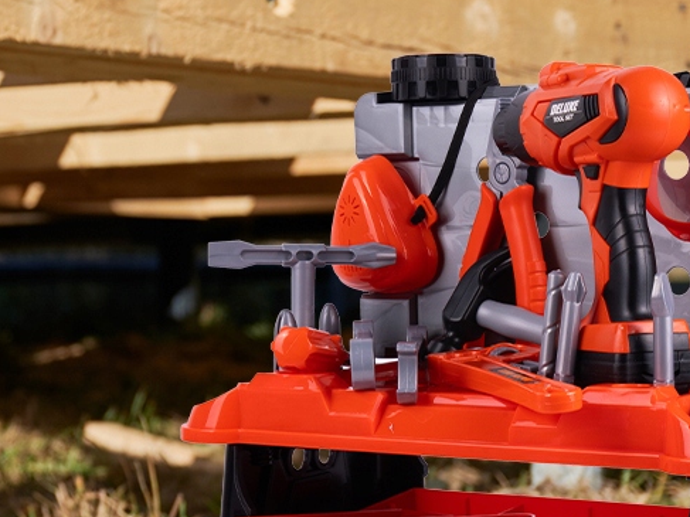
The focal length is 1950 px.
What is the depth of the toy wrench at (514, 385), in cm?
178.2
